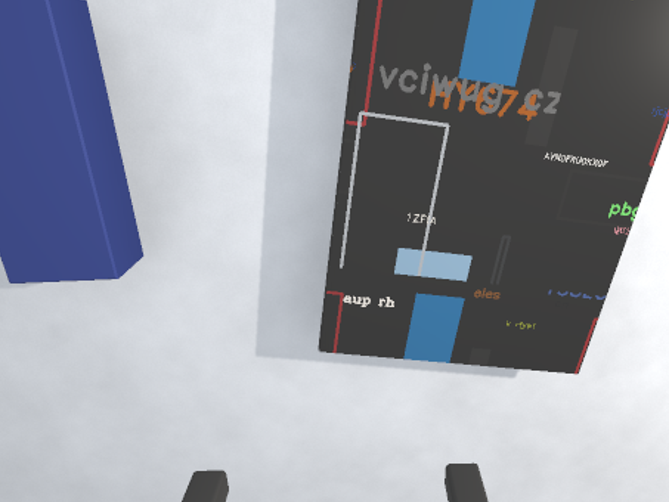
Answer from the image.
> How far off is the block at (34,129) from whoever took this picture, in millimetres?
The camera is 187 mm from the block at (34,129).
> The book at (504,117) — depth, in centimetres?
I'd estimate 18.6 cm.
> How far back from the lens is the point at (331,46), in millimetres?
197 mm.
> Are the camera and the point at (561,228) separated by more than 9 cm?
yes
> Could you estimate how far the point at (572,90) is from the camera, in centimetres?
It's roughly 18.1 cm from the lens.
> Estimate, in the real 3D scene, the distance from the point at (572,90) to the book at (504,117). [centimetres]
~3.0 cm
